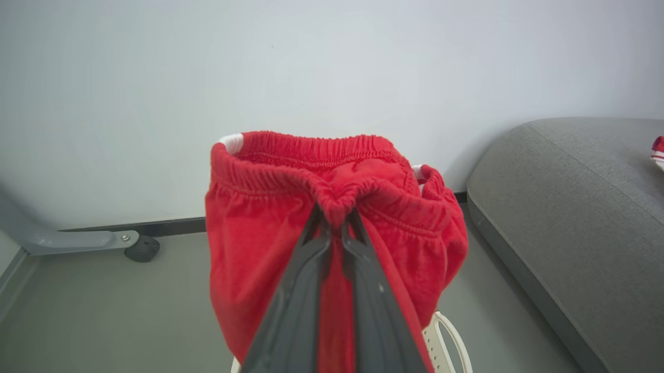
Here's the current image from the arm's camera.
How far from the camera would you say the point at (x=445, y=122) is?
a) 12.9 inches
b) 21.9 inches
b)
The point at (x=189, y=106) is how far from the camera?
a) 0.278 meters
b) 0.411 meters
b)
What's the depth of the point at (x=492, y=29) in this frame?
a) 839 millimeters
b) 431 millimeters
b)
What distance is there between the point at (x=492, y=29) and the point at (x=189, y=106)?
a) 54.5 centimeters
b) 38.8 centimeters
a)
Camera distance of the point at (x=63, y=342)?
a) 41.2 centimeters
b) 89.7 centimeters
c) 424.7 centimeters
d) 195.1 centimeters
a)
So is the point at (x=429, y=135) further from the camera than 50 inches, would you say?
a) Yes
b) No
b)
